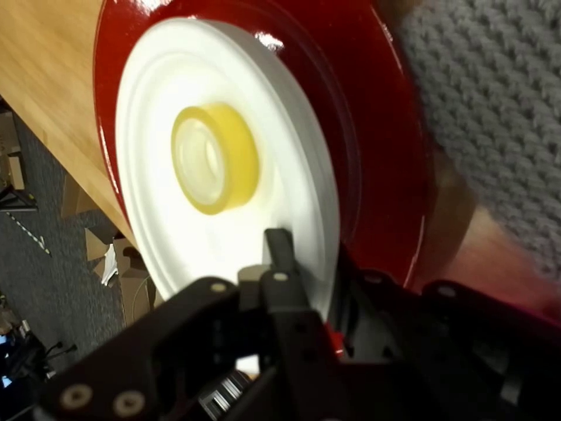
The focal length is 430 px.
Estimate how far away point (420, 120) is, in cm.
16.4
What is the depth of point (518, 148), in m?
0.146
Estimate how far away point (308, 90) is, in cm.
21.0
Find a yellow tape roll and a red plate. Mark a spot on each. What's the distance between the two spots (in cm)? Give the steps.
Yellow tape roll: pixel (213, 148), depth ≈ 18.3 cm
Red plate: pixel (327, 37), depth ≈ 18.6 cm
Offset across the image ≈ 6.9 cm
Depth offset = 18.6 - 18.3 = 0.3 cm
Distance = sqrt(offset across the image^2 + depth offset^2) = sqrt(6.9^2 + 0.3^2) = 6.9 cm
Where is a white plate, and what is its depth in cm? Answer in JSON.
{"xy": [184, 69], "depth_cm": 18.5}
